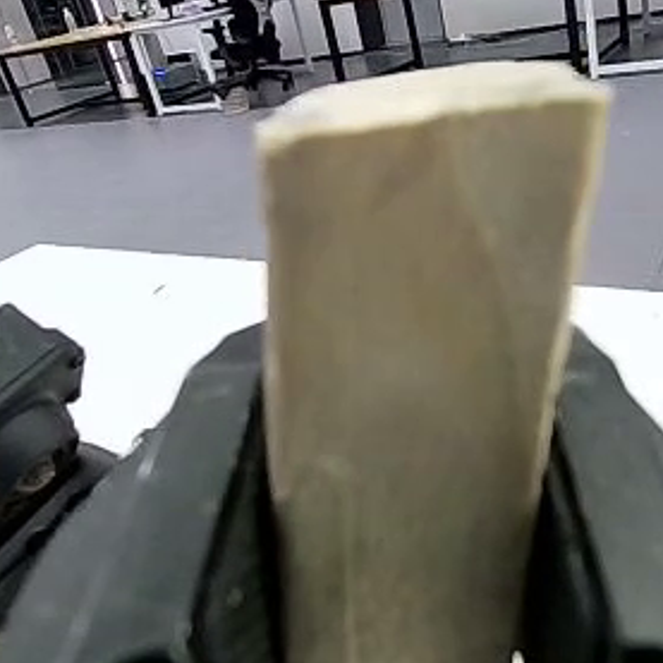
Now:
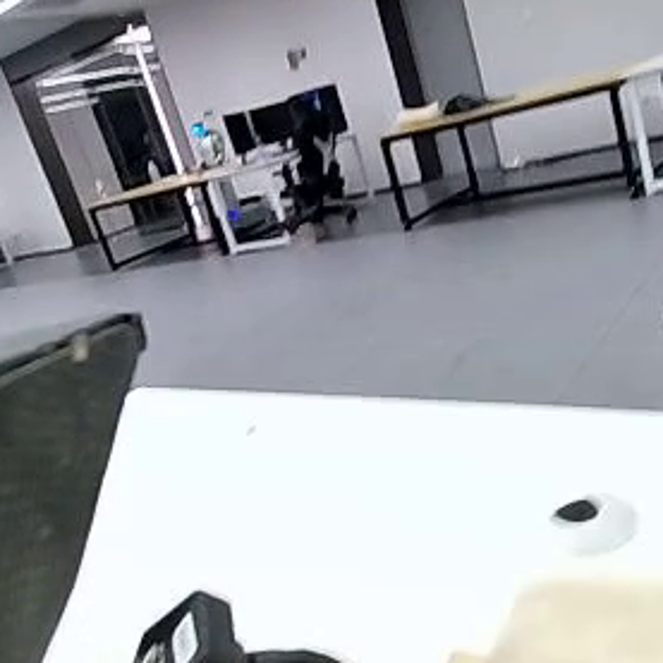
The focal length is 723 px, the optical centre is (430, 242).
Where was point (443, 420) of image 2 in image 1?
hidden
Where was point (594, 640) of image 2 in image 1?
hidden
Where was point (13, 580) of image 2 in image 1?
on the gripper
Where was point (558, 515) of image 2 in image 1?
hidden
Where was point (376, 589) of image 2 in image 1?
hidden
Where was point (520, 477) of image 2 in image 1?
hidden
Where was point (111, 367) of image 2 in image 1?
on the gripper
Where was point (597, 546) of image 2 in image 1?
hidden
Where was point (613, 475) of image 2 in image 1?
hidden
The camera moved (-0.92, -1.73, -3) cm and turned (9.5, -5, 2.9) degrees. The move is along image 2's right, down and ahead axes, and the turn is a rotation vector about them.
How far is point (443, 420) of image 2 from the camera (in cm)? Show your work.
Match in image 1: hidden, so can't triangulate
Estimated depth ≈ 59.5 cm
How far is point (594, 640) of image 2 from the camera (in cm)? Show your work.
Match in image 1: hidden, so can't triangulate
Estimated depth ≈ 34.1 cm
